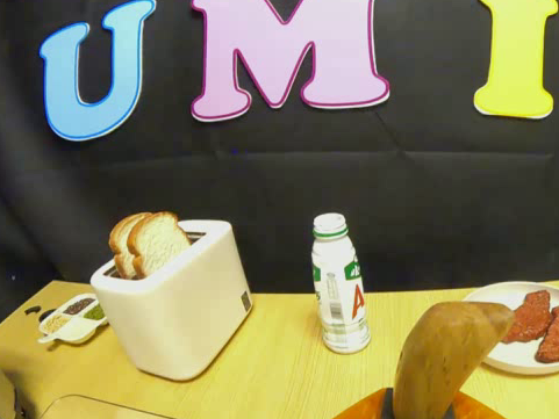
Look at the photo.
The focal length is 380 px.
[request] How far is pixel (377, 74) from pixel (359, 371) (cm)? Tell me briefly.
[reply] Best guess: 53.3 centimeters.
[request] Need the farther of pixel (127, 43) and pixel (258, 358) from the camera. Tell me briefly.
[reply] That would be pixel (127, 43).
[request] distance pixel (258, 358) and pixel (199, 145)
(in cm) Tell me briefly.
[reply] About 44.1 centimeters.
